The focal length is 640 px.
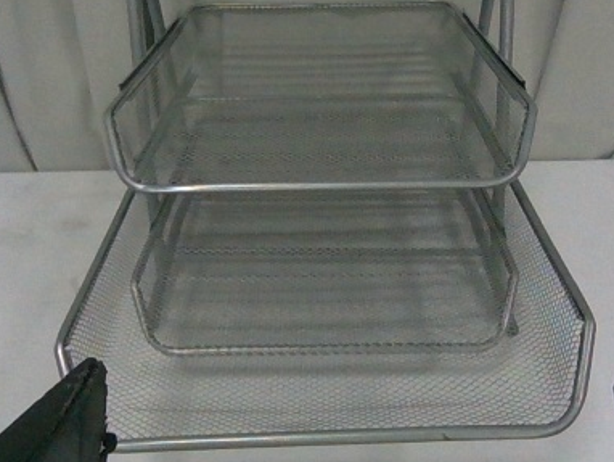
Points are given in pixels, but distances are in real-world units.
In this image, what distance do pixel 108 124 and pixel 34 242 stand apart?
0.900 feet

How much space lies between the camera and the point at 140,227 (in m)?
0.428

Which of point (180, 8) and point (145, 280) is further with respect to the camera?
point (180, 8)

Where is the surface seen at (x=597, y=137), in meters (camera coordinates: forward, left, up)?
(0.691, -0.311, 0.100)

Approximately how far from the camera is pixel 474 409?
30.5 centimetres

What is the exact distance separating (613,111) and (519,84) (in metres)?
0.316

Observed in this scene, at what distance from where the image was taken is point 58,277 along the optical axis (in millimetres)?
556

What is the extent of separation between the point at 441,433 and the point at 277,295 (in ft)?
0.842

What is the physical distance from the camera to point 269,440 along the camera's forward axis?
0.286 meters

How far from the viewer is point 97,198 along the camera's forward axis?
2.174 ft

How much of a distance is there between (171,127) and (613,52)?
438 millimetres

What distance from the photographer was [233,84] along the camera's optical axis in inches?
26.10

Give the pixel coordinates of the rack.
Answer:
(322, 193)

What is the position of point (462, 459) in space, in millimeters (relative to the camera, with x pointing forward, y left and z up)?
(395, -94, -139)

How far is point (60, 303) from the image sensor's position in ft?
1.729

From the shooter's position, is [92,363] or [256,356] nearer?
[92,363]

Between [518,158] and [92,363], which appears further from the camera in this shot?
[518,158]

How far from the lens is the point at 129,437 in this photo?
29.1 cm
